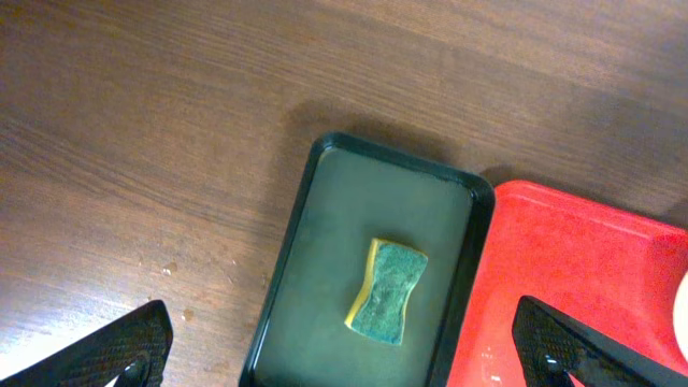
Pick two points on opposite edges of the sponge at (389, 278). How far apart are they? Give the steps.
Physical span ≈ 9.4 cm
Edge pixels: (370, 338), (401, 245)
Span in the image = sqrt((401 - 370)^2 + (338 - 245)^2) = 98 px
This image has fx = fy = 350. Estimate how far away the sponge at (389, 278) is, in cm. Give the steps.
Depth = focal length * physical span / span in the image = 350 * 9.4 / 98 = 33.6 cm
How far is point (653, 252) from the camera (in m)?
0.388
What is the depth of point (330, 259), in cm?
36.4
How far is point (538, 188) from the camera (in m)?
0.372
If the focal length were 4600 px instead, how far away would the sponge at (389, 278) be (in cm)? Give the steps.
Depth = focal length * physical span / span in the image = 4600 * 9.4 / 98 = 441.2 cm
